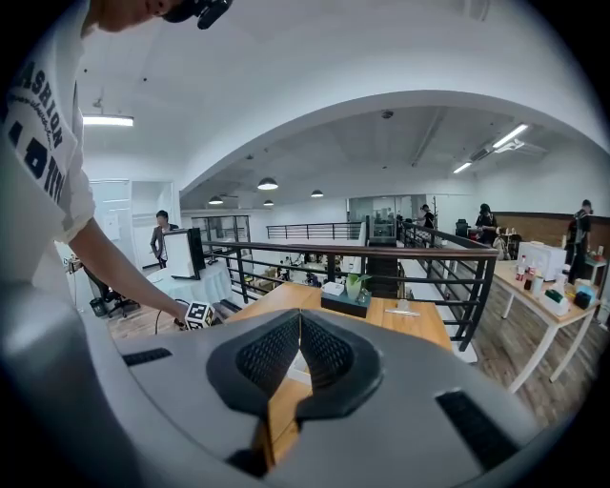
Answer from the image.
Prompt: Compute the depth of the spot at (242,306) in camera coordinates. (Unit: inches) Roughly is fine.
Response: 75

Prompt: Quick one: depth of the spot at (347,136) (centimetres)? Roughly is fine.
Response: 346

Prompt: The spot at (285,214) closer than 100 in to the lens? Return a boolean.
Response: false

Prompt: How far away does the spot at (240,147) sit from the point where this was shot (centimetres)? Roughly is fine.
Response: 144

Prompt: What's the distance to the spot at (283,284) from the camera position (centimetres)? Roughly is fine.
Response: 105

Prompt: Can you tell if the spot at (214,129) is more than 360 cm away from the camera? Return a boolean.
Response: false

